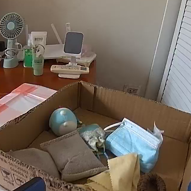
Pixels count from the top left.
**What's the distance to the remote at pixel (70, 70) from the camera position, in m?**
approximately 0.773 m

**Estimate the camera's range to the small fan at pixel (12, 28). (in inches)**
approximately 30.8 in

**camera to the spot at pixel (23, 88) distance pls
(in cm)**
approximately 56.4 cm

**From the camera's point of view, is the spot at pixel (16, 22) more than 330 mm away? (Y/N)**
Y

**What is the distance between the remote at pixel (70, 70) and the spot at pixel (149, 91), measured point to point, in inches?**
approximately 19.3 in

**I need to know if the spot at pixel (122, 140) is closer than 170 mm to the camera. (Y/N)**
N

